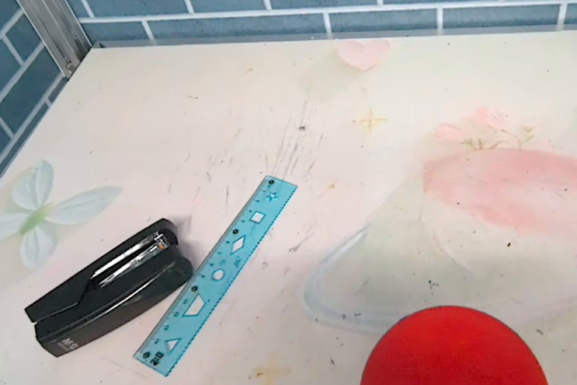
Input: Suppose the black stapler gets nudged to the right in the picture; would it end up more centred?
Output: yes
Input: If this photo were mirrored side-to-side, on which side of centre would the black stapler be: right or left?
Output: right
